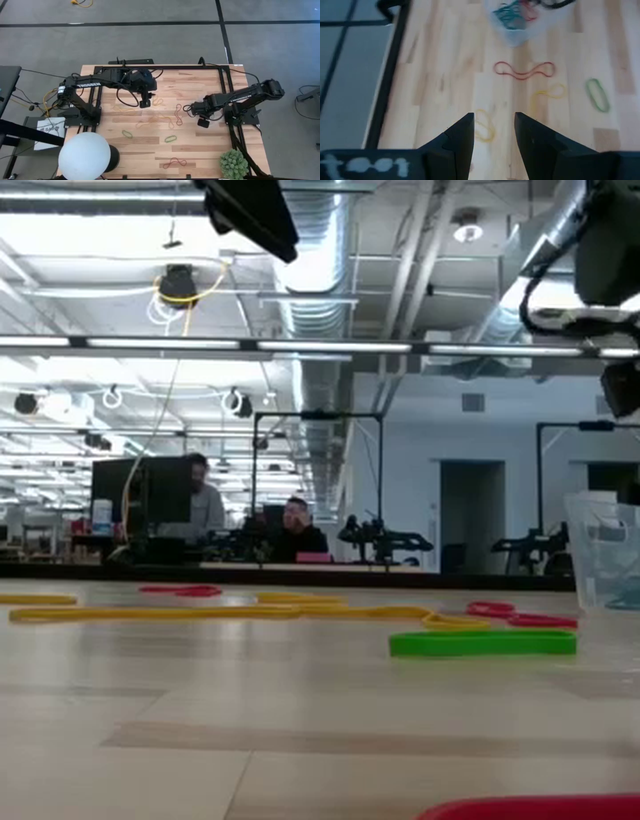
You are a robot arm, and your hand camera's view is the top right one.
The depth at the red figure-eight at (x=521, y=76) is 38.6 cm.
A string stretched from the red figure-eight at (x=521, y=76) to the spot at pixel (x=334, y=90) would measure 185.1 cm.
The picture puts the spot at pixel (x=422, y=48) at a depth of 45.4 cm.
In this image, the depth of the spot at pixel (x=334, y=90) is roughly 150.7 cm.
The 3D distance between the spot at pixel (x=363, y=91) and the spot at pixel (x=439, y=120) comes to 143.9 cm.
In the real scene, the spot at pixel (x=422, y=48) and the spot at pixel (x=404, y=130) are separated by 22.6 cm, point to point.
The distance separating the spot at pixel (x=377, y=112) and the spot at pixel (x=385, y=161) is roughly 44.5 cm.
